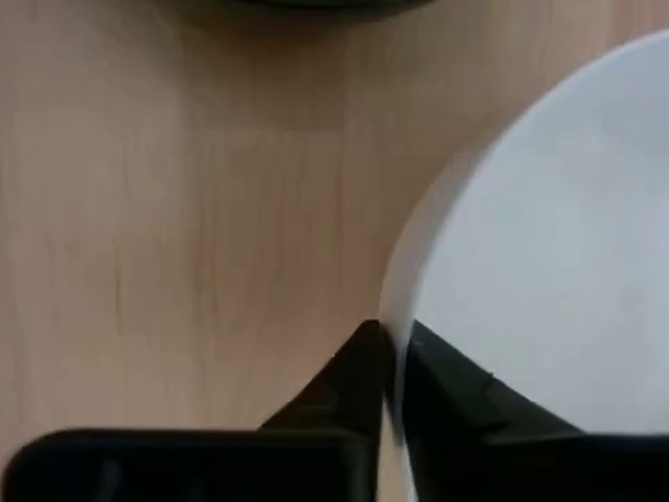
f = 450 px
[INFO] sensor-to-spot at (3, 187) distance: 117 millimeters
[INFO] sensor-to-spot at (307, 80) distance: 131 millimeters
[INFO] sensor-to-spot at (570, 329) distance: 142 millimeters
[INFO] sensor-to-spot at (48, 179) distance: 120 millimeters
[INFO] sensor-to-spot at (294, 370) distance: 143 millimeters
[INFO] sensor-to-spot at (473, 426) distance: 57 millimeters
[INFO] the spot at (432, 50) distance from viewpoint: 139 millimeters
